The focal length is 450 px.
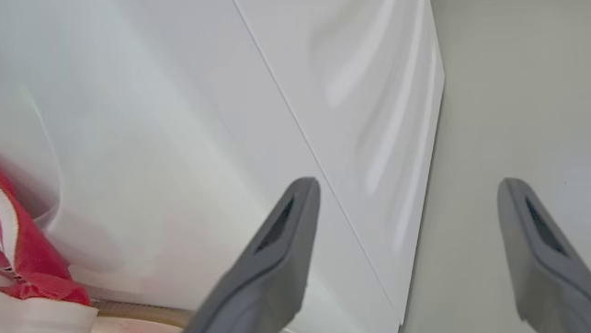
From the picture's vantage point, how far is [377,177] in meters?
0.397

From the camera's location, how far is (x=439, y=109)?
659 mm

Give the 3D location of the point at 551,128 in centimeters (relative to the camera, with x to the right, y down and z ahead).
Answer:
(35.4, -5.3, 57.4)

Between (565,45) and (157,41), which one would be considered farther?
(565,45)

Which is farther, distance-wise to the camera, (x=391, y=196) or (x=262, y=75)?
(x=391, y=196)

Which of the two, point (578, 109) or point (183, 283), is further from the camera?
point (578, 109)

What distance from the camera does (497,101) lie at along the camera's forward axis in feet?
2.127

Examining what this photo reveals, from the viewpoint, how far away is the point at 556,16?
740mm

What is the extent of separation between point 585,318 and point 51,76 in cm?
22.1

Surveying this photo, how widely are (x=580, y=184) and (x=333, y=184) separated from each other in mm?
369

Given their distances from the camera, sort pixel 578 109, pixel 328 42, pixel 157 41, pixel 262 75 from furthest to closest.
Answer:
pixel 578 109
pixel 328 42
pixel 262 75
pixel 157 41

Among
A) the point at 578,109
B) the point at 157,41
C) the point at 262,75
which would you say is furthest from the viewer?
the point at 578,109

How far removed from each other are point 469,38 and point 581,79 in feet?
0.760

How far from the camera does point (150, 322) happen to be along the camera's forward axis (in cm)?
42.0

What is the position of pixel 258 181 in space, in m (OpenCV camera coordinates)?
(-0.018, 0.008, 0.242)

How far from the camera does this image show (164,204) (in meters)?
0.277

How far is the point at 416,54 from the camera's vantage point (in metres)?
0.544

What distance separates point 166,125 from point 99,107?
0.031 metres

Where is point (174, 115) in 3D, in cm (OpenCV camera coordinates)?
(-5.1, -2.2, 21.0)

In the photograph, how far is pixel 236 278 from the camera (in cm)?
8.2

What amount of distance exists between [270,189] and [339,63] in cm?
12.5

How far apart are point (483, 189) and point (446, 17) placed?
0.460 metres

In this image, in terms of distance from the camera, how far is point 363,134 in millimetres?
371
